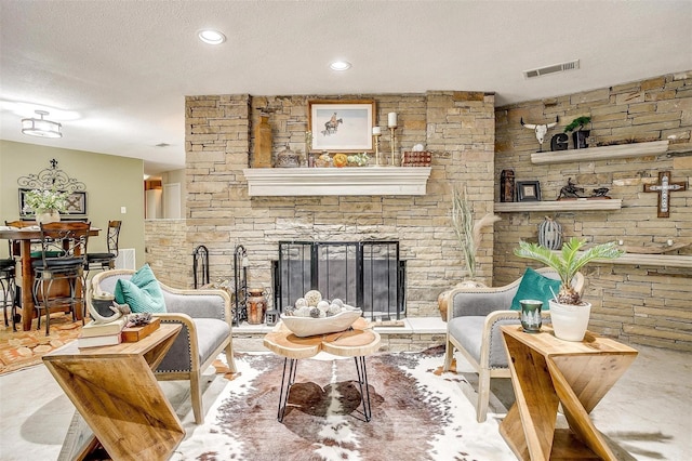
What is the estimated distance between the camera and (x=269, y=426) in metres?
2.04

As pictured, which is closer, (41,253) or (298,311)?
(298,311)

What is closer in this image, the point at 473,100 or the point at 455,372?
the point at 455,372

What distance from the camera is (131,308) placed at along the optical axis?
206cm

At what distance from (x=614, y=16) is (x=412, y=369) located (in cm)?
271

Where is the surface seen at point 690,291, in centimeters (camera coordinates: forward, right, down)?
(322, 302, 53)

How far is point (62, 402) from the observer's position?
7.74 ft

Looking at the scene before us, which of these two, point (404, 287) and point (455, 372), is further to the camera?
point (404, 287)

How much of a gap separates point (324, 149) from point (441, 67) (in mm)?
1307

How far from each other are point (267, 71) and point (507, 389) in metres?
3.06

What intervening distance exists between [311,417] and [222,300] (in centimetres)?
108

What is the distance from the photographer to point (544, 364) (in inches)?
73.5

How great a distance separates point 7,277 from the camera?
3910mm

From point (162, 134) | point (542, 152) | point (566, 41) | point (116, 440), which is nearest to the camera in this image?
point (116, 440)

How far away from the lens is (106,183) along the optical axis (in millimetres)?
6762

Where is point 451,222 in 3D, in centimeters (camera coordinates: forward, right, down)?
(362, 104, -8)

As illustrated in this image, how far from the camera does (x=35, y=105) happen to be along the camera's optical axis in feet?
13.0

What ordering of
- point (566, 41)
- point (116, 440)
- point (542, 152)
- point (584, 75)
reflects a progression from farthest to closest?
1. point (542, 152)
2. point (584, 75)
3. point (566, 41)
4. point (116, 440)

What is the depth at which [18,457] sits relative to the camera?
5.87 feet

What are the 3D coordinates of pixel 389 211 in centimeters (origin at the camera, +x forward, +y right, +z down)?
(366, 44, -19)

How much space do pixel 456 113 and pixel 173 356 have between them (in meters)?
3.14

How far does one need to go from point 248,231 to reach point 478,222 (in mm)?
2245

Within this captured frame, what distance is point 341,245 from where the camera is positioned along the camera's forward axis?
3596 mm
